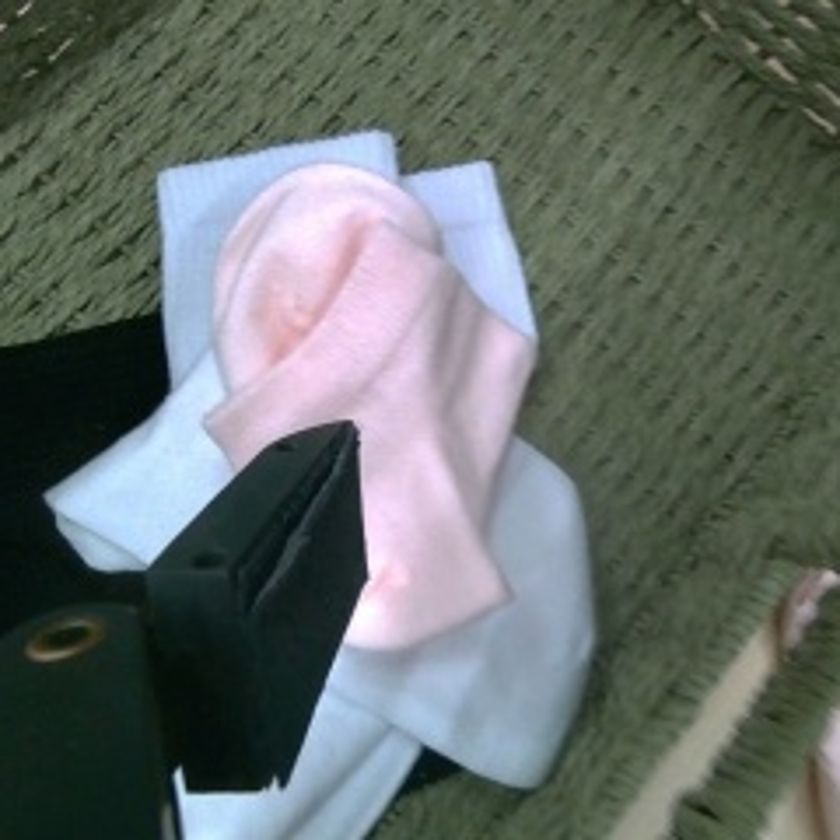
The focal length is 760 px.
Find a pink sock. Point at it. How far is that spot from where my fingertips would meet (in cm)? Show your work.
Where the fingertips would meet: at (600, 470), depth ~ 11.4 cm
Pink sock: at (362, 341), depth ~ 17.5 cm
Ahead = object depth - fingertip depth = 17.5 - 11.4 = 6.1 cm
Right of the fingertips ~ -5.0 cm
Down from the fingertips ~ -2.6 cm
Straight-line distance = sqrt(ahead**2 + right**2 + down**2) = sqrt(6.1**2 + (-5.0)**2 + (-2.6)**2) = 8.3 cm
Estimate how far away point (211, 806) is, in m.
0.175
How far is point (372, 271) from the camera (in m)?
0.174
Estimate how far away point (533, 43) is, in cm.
25.3
